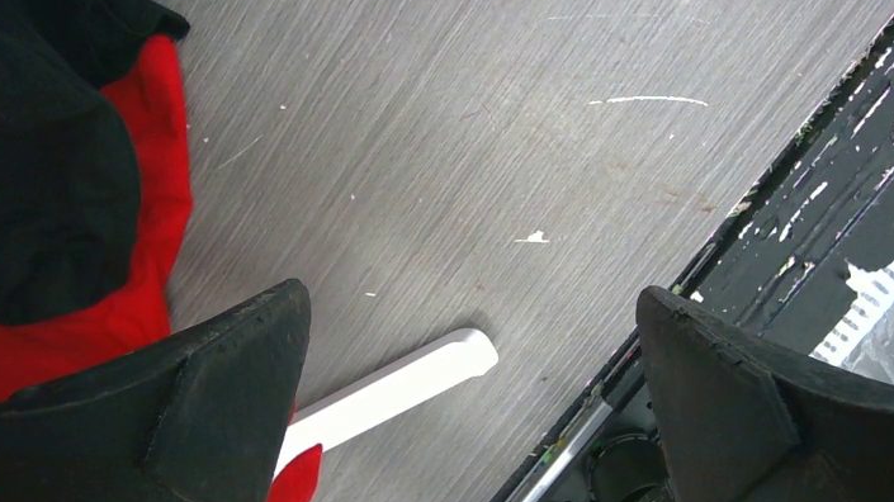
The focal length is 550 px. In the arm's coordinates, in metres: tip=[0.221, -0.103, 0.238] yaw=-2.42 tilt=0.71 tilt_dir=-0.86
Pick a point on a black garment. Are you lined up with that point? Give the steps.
Black garment: at (75, 192)
Where the gripper would land if lowered straight down: (471, 198)
Error right in the image ≈ -0.196 m
Error up in the image ≈ 0.014 m
Image right, in the arm's axes = (cos(yaw), sin(yaw)) = (cos(-2.42), sin(-2.42)) = (-0.751, -0.661)
Image up, in the arm's axes = (-sin(yaw), cos(yaw)) = (0.661, -0.751)
Move = error right × image right + error up × image up = -0.196 × (-0.751, -0.661) + 0.014 × (0.661, -0.751) = (0.156, 0.119) m
Target = tip + move = (0.221, -0.103) + (0.156, 0.119) = (0.377, 0.016) m
Distance to move = √(0.156² + 0.119²) = 0.196 m
Lined up (within 0.02 m)? 0.196 ≥ 0.02, so no
